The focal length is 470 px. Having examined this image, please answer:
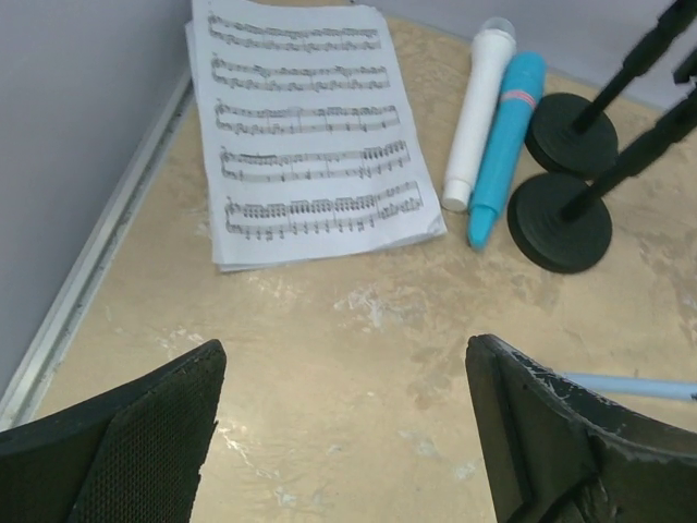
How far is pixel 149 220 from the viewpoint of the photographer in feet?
1.35

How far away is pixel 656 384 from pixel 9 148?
1.533 feet

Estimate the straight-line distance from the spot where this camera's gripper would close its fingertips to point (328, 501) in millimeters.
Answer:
252

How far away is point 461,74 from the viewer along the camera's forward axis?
51.9cm

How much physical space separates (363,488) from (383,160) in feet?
0.95

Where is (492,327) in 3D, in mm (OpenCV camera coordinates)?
(131, 60, 415)

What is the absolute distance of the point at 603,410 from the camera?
85 millimetres

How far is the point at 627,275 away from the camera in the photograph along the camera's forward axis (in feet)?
1.49

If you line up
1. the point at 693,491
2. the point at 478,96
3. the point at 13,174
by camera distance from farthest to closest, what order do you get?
1. the point at 478,96
2. the point at 13,174
3. the point at 693,491

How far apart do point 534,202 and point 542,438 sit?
39.6 centimetres

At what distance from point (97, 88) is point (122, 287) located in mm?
159

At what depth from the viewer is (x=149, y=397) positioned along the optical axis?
0.10 m

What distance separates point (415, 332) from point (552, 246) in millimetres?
159

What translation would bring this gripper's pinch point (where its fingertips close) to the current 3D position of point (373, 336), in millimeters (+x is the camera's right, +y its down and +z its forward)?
(20, 37, 250)

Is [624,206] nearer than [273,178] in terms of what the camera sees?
No

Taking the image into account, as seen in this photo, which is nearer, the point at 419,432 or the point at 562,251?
the point at 419,432

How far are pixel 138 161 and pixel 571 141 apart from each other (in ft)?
1.43

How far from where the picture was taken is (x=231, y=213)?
0.41 metres

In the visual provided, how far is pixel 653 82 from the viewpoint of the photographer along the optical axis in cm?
53.7

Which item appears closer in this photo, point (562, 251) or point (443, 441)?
point (443, 441)

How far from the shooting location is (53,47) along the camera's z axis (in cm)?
32.7

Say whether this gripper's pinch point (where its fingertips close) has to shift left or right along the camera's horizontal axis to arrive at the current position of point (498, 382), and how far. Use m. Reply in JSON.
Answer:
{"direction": "right", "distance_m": 0.038}

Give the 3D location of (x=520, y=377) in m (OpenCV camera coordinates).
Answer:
(0.040, 0.027, 0.107)

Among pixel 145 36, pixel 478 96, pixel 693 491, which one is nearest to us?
pixel 693 491

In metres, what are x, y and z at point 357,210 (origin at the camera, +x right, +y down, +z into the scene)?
(0.009, -0.047, 0.437)

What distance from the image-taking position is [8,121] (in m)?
0.30

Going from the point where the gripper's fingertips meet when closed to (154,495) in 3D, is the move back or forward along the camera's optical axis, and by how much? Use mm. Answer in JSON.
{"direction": "back", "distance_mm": 48}
